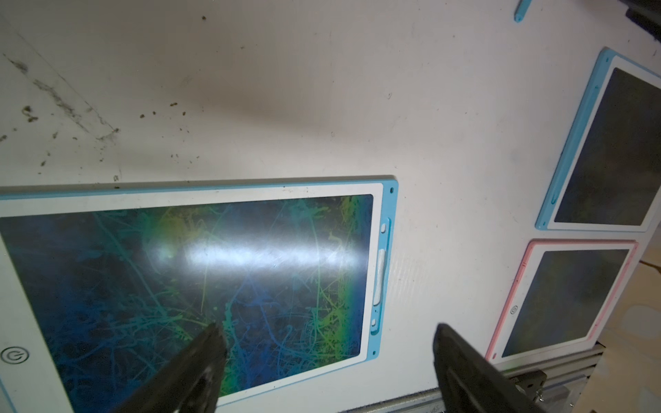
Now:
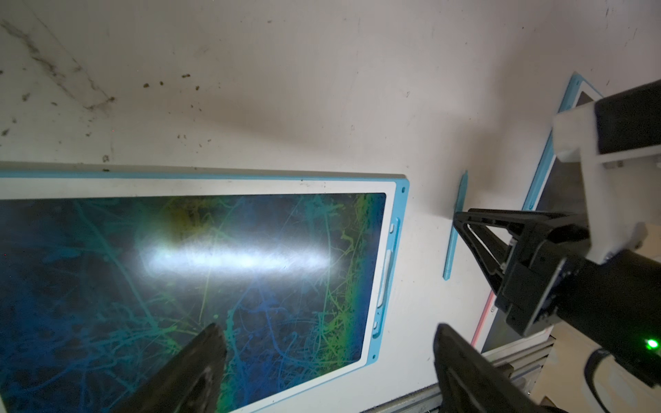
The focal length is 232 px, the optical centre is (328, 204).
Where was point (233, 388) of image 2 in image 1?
[236, 371]
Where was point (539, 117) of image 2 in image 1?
[557, 102]
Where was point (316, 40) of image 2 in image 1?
[288, 57]
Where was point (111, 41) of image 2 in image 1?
[112, 84]
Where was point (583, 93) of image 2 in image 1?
[616, 70]
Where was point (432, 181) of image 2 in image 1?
[426, 180]
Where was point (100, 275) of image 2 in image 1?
[118, 272]
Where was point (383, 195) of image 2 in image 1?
[370, 196]
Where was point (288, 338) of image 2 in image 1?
[284, 331]
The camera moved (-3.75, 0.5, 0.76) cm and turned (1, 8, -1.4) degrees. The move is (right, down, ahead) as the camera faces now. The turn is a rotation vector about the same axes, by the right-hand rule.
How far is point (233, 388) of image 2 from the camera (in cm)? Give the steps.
Same point in image 1: (236, 371)
Lens distortion: small, but non-square pixels can throw off triangulation
Depth ≈ 18.0 cm
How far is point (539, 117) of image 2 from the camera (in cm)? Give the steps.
Same point in image 1: (557, 102)
Lens distortion: small
With the camera's turn undone = (557, 102) rotated by (-1, -8, 1.4) degrees = (501, 123)
Shift in x = 501 − 539 = -38 px
Pixels from centre = 501 − 328 = 173 px
Depth = (focal length × move right − pixels from centre × move ahead) / shift = (232 × (-3.75) − 173 × 0.76) / (-38) = (-870 − 131.48) / (-38) = -1001.48 / (-38) = 26.4 cm
